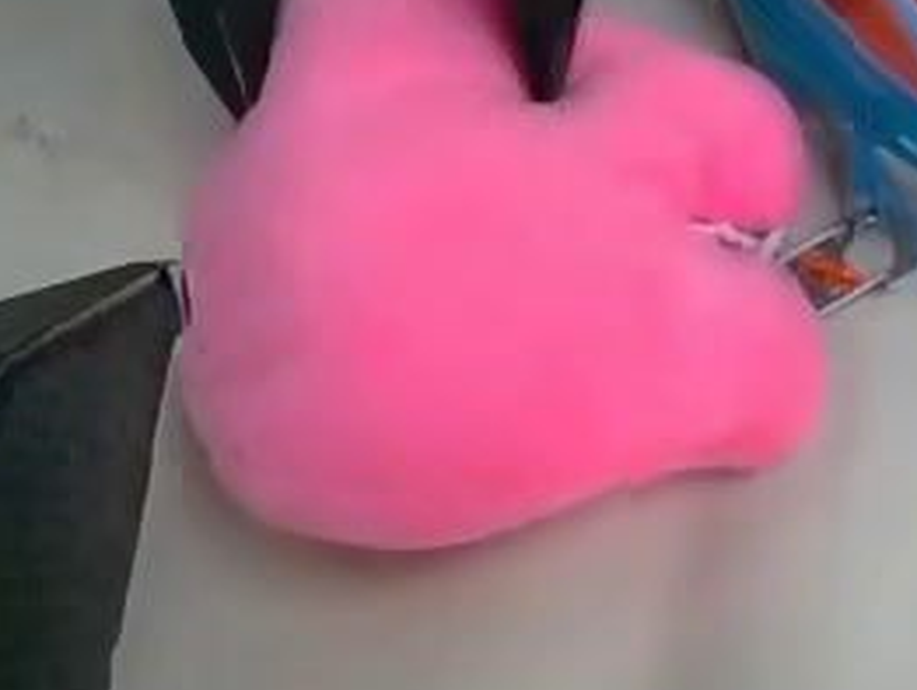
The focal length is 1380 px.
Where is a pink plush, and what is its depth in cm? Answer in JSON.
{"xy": [470, 323], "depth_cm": 16.6}
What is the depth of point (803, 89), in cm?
23.3
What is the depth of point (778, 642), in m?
0.18
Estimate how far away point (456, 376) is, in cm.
16.5
